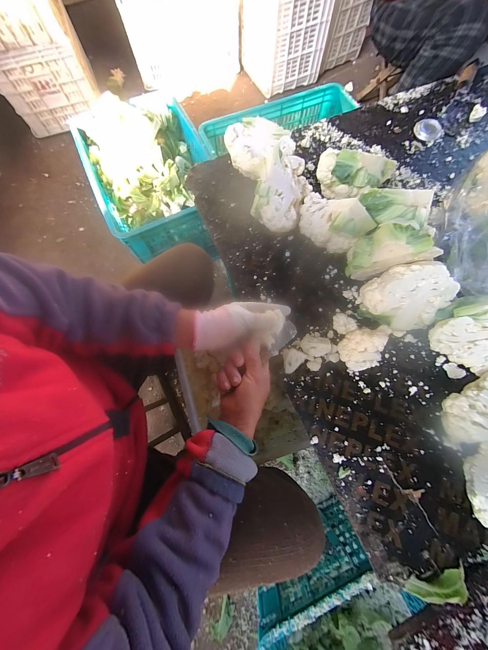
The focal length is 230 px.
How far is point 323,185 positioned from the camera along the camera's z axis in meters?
0.482

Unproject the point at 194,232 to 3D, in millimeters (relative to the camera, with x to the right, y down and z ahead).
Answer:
(-157, -296, 722)

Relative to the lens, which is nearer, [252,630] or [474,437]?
[474,437]

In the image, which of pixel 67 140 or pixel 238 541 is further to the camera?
pixel 67 140

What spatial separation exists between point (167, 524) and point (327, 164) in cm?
62.3

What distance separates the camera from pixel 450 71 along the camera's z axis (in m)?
0.683

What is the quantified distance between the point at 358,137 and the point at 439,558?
0.890 m

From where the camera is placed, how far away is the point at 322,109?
822mm

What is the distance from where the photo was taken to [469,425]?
1.095 feet

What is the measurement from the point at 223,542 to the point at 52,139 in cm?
166.3

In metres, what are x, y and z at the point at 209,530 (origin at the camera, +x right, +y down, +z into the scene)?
(-0.037, 0.222, 0.244)

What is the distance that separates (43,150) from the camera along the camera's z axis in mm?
1067

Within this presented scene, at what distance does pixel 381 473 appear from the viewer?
0.384 meters

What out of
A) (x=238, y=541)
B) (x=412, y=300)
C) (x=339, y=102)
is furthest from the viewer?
(x=339, y=102)

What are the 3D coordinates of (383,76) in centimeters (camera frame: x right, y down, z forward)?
(63.9, -114.1, 103.8)

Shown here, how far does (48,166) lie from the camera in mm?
1030

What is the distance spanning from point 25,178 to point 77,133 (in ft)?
1.651

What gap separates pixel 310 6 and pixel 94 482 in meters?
1.684

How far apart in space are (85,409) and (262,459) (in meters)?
0.386

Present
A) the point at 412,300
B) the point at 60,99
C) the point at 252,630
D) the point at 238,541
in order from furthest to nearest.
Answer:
the point at 60,99 → the point at 252,630 → the point at 412,300 → the point at 238,541

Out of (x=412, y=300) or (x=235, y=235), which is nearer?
(x=412, y=300)

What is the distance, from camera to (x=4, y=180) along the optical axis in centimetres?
101.8

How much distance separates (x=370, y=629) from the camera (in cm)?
60.0
